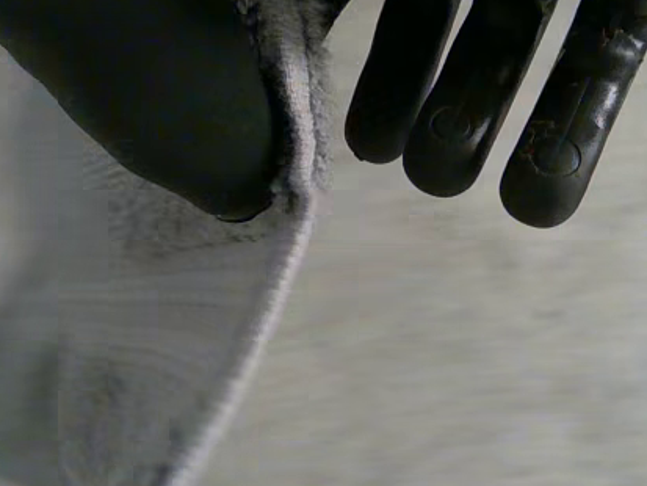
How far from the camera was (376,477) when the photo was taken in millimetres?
573

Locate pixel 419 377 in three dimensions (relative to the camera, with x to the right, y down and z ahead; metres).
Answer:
(0.089, 0.124, 0.579)

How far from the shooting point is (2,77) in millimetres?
559

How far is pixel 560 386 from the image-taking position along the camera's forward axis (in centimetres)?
58.9

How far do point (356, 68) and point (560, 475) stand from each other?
43.5 centimetres

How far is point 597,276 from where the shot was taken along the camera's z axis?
0.595 metres

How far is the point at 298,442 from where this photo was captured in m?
0.569

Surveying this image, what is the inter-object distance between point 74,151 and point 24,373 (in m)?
0.200

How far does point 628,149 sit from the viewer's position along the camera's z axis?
1.974ft

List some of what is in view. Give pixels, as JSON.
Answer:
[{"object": "grey cloth", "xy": [94, 340]}]

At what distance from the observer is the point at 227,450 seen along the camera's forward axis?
56.4 cm

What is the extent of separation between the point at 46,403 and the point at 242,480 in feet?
0.602

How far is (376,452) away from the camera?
574mm

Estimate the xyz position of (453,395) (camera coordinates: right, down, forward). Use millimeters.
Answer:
(122, 143, 581)

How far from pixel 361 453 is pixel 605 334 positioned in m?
0.262
